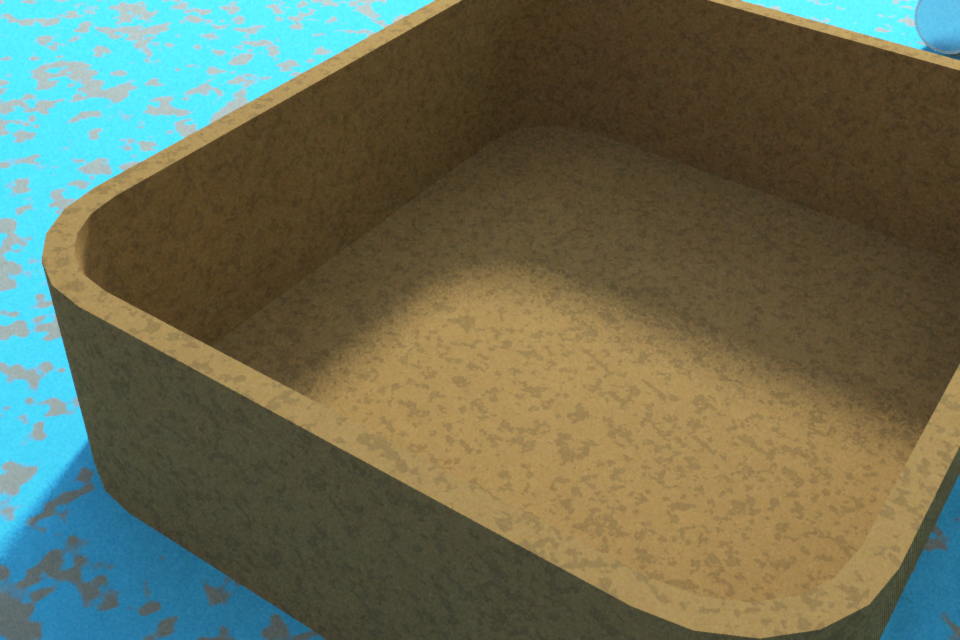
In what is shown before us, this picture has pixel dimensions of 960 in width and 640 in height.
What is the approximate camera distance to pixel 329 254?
38.0 cm

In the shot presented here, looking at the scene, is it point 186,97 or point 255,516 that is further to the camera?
point 186,97

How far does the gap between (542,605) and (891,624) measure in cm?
11.3

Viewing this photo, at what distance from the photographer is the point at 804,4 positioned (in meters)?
0.565

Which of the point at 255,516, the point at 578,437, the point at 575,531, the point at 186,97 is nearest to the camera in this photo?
the point at 255,516

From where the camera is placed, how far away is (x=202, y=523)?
0.901 ft

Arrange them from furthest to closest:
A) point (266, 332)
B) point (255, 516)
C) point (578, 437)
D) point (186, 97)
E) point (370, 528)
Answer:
point (186, 97) > point (266, 332) > point (578, 437) > point (255, 516) > point (370, 528)

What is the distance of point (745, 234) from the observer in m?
0.400

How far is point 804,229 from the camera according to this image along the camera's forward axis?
0.404m

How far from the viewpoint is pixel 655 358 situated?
34.7cm

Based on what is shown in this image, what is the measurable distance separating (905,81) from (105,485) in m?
0.275

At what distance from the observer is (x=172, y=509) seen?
280 mm

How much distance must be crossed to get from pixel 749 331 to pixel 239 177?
0.163m

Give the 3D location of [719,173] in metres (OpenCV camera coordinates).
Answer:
(0.090, -0.055, 0.429)

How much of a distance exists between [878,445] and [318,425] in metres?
0.173

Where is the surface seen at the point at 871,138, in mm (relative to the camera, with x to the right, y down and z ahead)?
(133, -62, 387)

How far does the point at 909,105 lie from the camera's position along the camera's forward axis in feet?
1.226

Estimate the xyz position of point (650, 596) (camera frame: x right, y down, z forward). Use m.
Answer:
(0.029, 0.048, 0.197)

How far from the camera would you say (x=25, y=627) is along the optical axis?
0.269 meters

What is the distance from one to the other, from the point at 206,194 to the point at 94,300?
0.070 m

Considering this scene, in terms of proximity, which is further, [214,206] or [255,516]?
[214,206]
